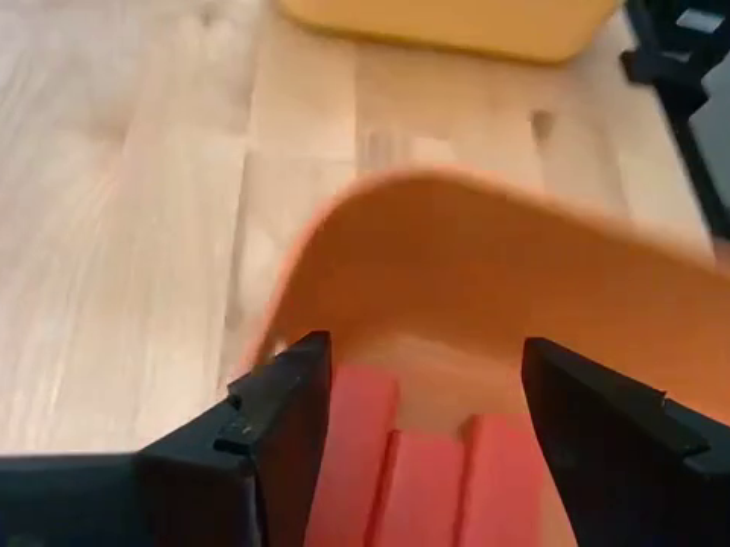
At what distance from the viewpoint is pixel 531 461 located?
0.514 ft

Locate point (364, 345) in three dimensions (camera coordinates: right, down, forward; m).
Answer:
(0.000, 0.026, 0.174)

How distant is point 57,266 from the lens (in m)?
0.172

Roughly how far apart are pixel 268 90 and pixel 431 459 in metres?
0.173

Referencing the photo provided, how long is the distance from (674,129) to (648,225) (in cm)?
7.9

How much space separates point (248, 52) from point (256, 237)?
0.102m

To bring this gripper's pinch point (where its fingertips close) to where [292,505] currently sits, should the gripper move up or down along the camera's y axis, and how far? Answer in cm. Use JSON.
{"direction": "down", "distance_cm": 2.1}

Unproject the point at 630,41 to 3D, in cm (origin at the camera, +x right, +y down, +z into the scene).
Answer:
(17.0, -14.9, 30.6)

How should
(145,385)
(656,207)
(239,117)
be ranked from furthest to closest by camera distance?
(656,207) > (239,117) > (145,385)

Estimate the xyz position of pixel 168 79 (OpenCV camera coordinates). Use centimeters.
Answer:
(-8.6, -8.5, 21.9)

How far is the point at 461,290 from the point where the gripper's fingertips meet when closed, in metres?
0.059

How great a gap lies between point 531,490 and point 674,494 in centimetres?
10.4

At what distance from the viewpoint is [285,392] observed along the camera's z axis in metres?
0.080

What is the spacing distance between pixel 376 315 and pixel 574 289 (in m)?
0.066

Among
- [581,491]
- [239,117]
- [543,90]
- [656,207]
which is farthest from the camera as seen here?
[543,90]

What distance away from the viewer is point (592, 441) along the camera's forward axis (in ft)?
0.254

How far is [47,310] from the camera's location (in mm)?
165

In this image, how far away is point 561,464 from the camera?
0.087m

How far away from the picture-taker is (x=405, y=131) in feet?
0.763

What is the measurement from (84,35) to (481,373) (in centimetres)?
22.1

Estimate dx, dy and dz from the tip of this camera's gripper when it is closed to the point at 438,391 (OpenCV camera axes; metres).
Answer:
(0.011, 0.022, 0.065)

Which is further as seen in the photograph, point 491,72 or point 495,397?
point 491,72

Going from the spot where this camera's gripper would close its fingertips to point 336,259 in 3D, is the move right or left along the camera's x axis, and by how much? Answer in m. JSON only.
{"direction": "left", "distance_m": 0.024}

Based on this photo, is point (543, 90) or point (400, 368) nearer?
point (400, 368)

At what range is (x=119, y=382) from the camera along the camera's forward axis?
0.159 m

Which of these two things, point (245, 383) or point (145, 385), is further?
point (145, 385)

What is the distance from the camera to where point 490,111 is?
25.0 centimetres
